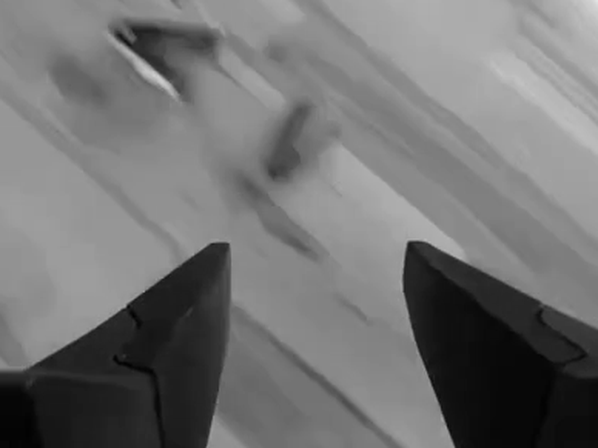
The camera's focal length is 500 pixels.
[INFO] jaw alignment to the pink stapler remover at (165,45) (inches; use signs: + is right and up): (-2.7, +1.2)
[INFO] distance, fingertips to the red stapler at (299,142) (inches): 5.3
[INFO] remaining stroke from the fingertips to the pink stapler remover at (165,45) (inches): 6.7
